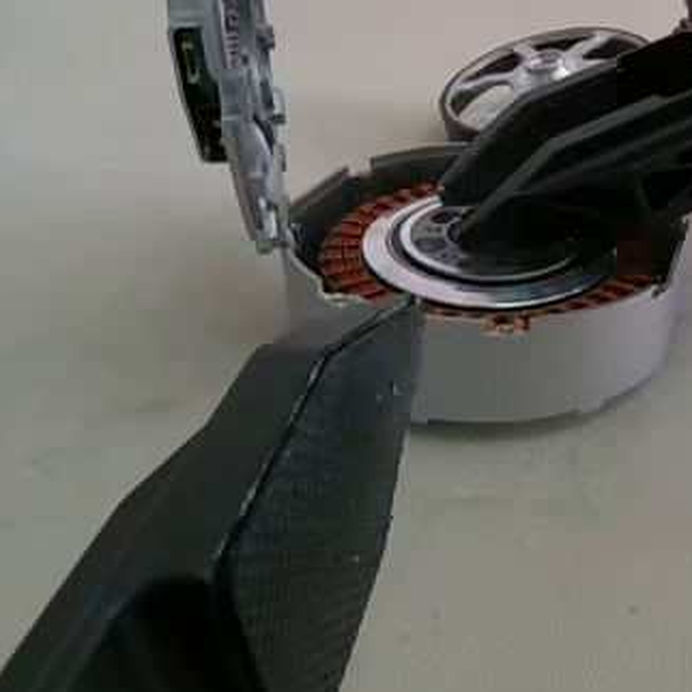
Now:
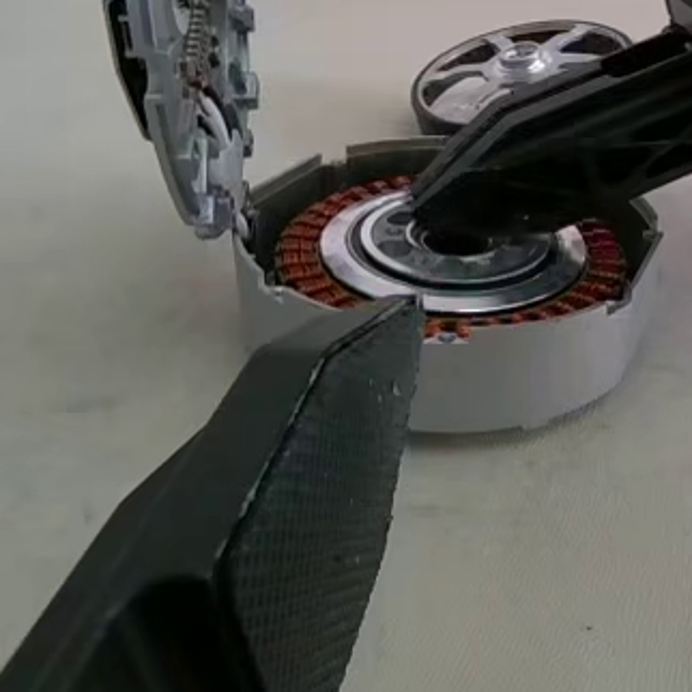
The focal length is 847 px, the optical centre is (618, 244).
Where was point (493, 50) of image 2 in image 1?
[518, 59]
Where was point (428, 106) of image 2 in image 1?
[457, 115]
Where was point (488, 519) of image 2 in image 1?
[529, 508]
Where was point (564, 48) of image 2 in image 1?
[587, 54]
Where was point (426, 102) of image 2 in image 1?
[454, 111]
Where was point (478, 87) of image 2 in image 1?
[504, 95]
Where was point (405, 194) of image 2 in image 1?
[434, 199]
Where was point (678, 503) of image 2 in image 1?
out of view
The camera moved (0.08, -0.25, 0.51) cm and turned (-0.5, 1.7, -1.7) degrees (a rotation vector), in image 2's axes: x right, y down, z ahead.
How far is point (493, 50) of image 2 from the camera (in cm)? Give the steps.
Match in image 1: (518, 59)
Lens distortion: small
Corrected for the turn = (518, 59) rotated by (0.5, -1.7, 1.7) degrees = (498, 47)
Disparity in x = 498 - 493 = 5 px, too small to triangulate
Depth by eye ≈ 32.6 cm
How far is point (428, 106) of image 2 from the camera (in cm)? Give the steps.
Match in image 1: (457, 115)
Lens distortion: small
Corrected for the turn = (457, 115) rotated by (0.5, -1.7, 1.7) degrees = (435, 101)
Disparity in x = 435 - 428 = 7 px, too small to triangulate
Depth by eye ≈ 30.8 cm
